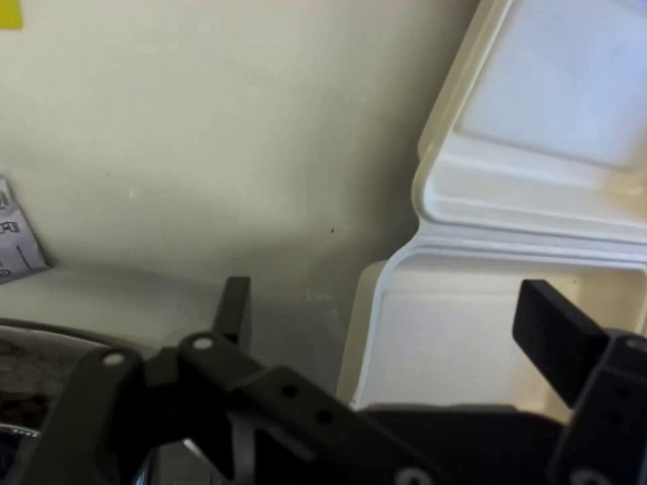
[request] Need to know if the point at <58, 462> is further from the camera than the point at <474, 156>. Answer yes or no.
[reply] no
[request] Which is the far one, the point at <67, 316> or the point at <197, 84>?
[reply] the point at <67, 316>
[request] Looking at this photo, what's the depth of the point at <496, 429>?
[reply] 93 mm
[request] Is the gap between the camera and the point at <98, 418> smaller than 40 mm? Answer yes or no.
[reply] no
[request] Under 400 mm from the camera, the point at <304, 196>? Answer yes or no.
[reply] yes
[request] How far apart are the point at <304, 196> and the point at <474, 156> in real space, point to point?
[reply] 90 mm
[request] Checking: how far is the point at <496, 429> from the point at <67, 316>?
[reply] 249 mm
